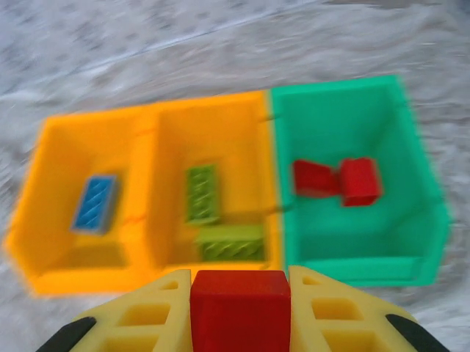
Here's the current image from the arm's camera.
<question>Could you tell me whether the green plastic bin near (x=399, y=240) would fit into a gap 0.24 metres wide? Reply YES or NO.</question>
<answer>YES</answer>
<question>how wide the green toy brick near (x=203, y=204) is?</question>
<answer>To grasp the green toy brick near (x=203, y=204), the gripper must open about 0.032 metres.</answer>
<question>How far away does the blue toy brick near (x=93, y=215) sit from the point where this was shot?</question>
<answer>From the lens, the blue toy brick near (x=93, y=215) is about 0.312 metres away.</answer>
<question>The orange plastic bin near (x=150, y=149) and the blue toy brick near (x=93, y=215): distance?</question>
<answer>Taking depth into account, the orange plastic bin near (x=150, y=149) and the blue toy brick near (x=93, y=215) are 0.110 metres apart.</answer>
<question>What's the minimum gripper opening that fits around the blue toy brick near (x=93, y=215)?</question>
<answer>For the blue toy brick near (x=93, y=215), the width is 0.036 metres.</answer>
